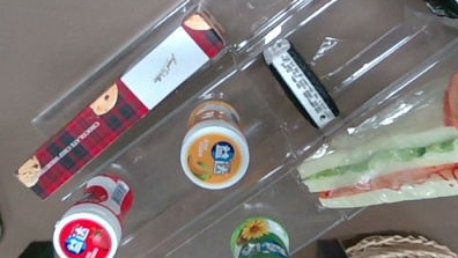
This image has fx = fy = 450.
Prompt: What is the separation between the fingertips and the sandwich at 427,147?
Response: 0.187 m

